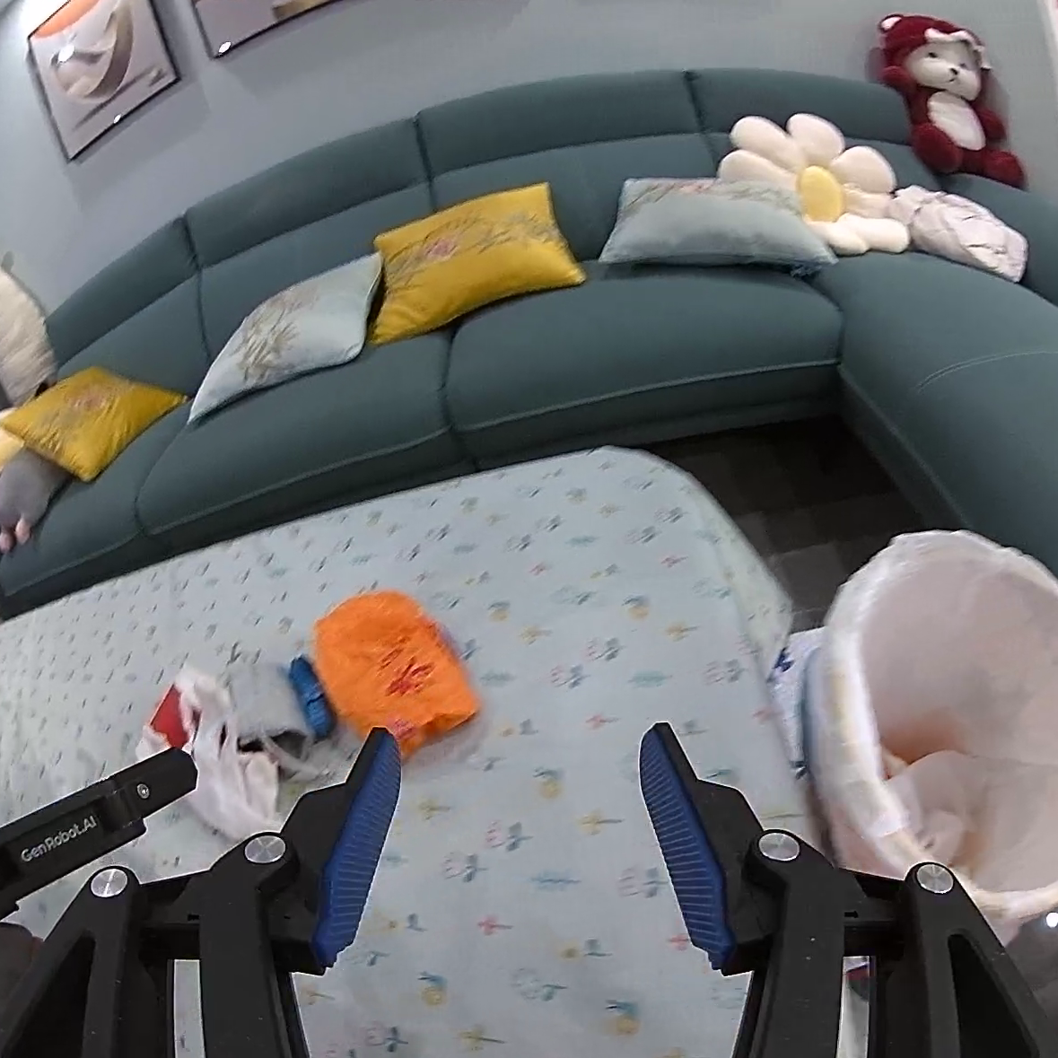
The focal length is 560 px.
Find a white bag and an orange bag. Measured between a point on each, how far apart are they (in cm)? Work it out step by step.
White bag: at (972, 703), depth ≈ 34.9 cm
Orange bag: at (389, 670), depth ≈ 35.2 cm
Offset across the image ≈ 46.7 cm
Depth offset = 35.2 - 34.9 = 0.3 cm
Straight-line distance = √(offset across the image² + depth offset²) = √(46.7² + 0.3²) = 46.7 cm
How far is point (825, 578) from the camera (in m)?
0.871
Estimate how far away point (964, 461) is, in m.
0.497
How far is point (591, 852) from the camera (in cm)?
26.8
